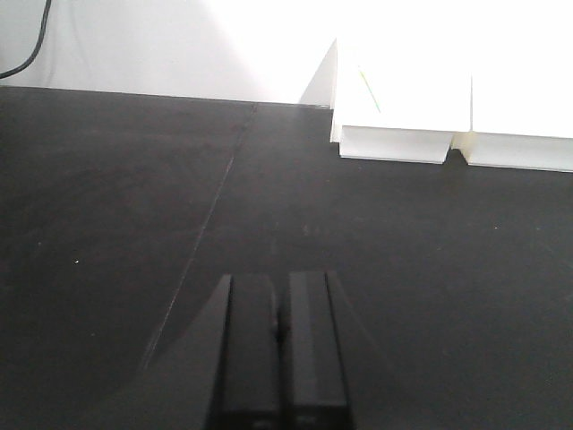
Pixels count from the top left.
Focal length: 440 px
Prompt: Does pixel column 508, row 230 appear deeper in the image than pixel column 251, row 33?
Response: no

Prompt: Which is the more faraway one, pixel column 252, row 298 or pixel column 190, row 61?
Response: pixel column 190, row 61

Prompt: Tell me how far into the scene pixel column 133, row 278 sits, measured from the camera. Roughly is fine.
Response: 363 mm

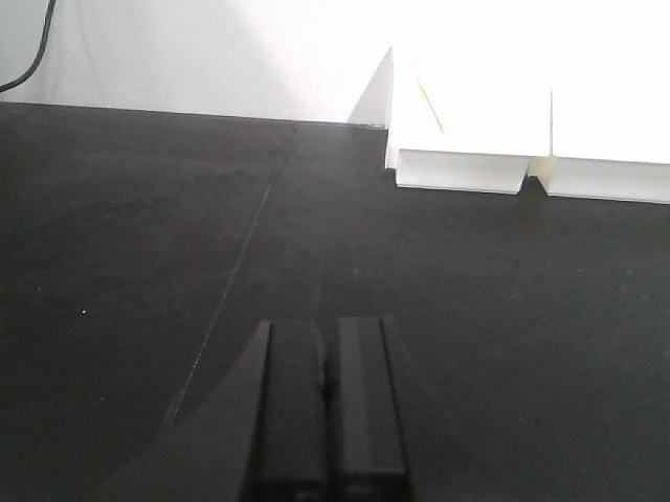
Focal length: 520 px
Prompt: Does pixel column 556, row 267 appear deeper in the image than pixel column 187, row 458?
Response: yes

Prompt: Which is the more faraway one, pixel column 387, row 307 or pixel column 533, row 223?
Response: pixel column 533, row 223

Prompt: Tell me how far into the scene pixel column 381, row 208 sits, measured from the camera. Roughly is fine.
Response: 520 mm

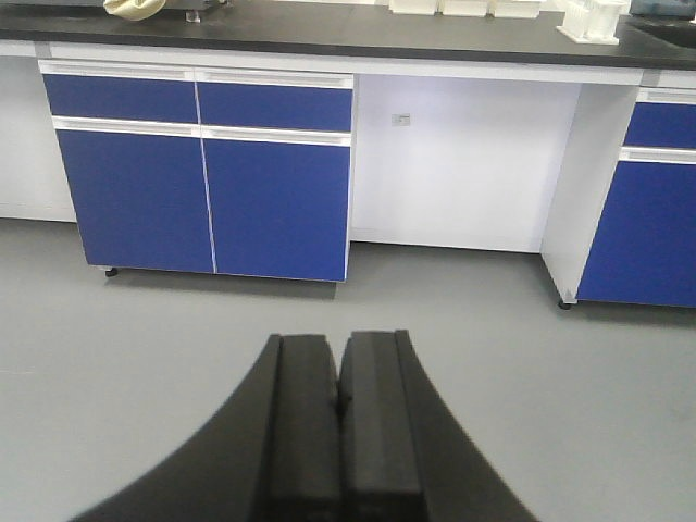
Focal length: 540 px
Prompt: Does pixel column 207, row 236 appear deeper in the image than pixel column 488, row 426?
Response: yes

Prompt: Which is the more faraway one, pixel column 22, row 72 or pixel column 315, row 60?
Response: pixel column 22, row 72

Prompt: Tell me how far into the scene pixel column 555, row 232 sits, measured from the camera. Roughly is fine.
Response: 1704 mm

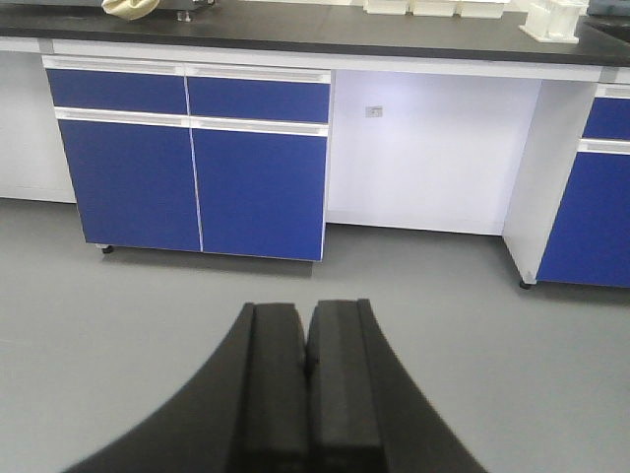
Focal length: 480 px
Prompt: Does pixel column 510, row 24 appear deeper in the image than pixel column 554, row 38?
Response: yes

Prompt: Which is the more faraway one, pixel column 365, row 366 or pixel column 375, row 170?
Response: pixel column 375, row 170

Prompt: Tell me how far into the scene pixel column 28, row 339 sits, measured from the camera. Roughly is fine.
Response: 1314 mm

